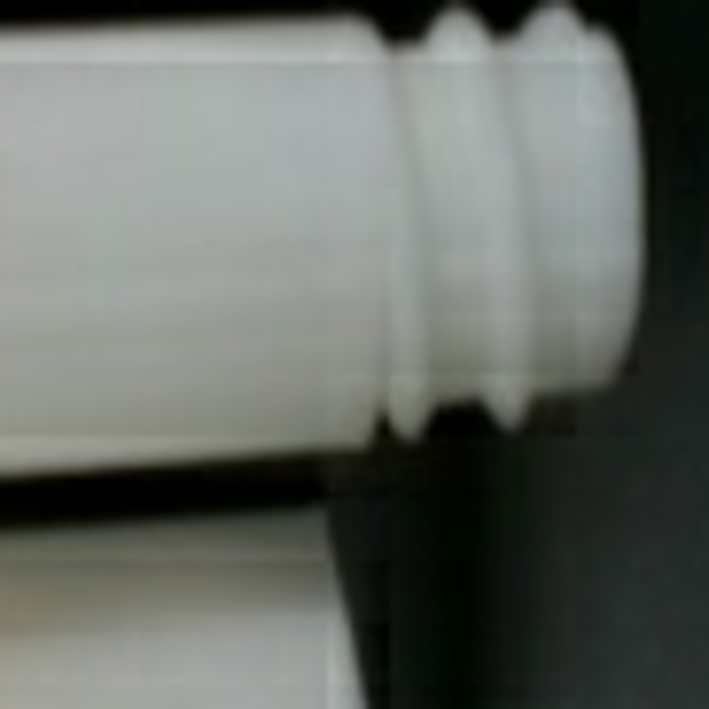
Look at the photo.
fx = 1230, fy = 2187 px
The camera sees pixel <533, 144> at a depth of 7 centimeters.
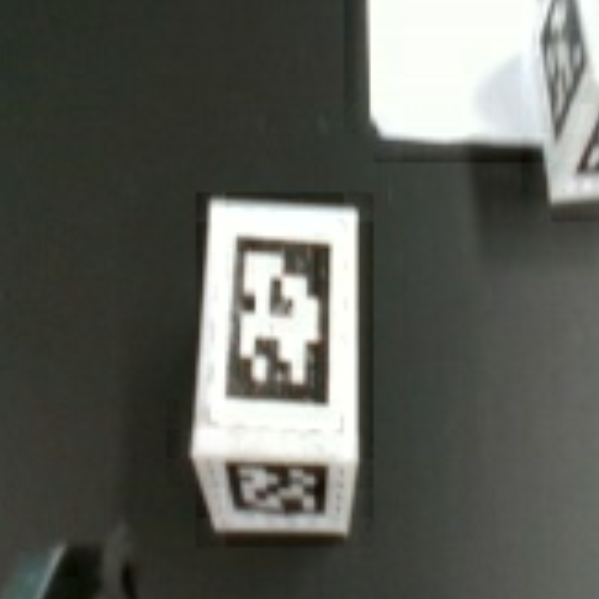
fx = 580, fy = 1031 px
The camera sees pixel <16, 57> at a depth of 17 centimeters.
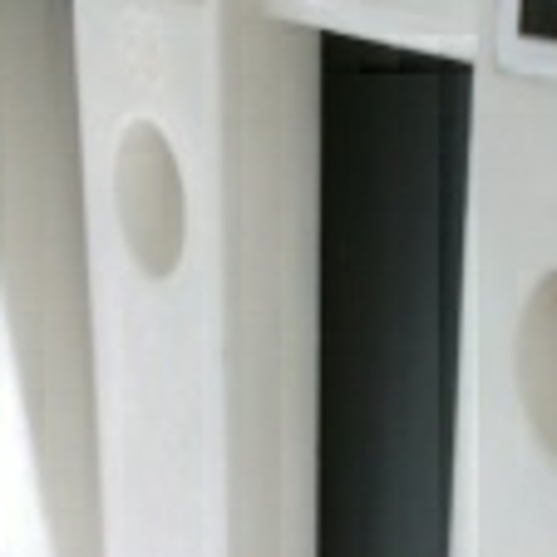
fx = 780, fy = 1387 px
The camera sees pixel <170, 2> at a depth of 12 centimeters.
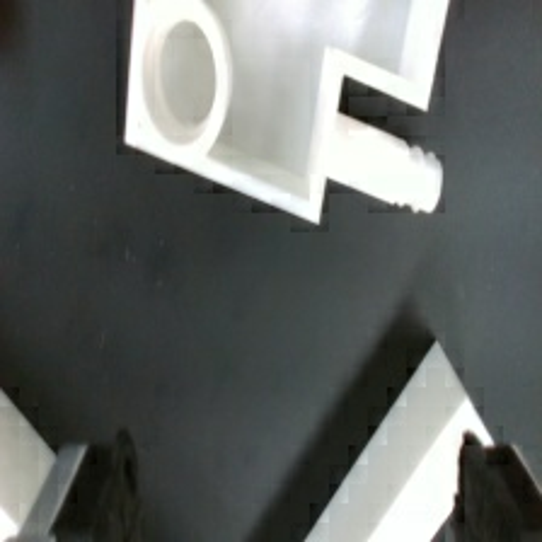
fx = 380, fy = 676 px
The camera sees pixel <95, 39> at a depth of 15 centimeters.
